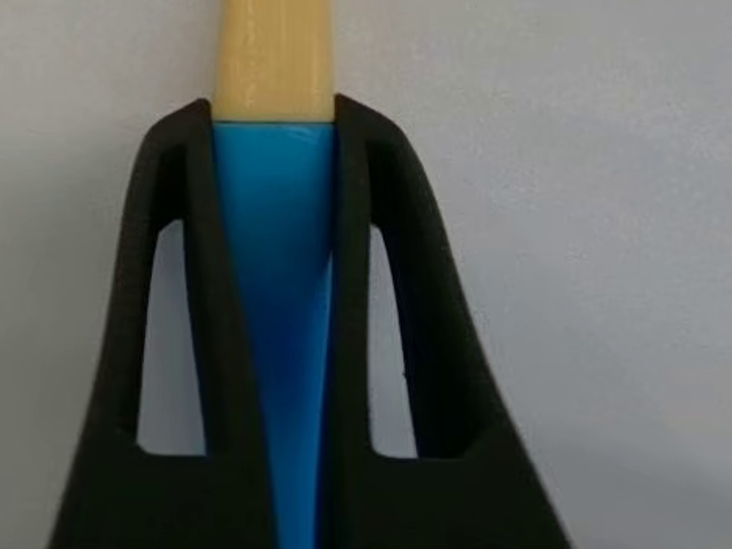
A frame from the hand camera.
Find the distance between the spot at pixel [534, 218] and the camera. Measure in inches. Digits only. 6.1
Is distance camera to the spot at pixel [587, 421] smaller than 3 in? no
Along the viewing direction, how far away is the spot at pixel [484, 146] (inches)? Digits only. 6.0
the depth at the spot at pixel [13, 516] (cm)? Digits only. 14.8
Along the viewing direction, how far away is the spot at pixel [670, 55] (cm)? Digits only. 15.5
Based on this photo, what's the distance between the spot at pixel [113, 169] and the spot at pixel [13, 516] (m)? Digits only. 0.054
